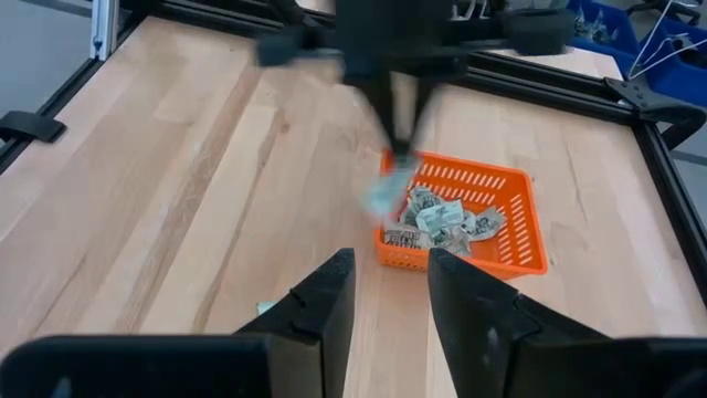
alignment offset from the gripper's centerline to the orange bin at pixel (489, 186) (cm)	12.8 to the right, 6.1 down
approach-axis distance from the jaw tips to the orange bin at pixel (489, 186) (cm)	26.0
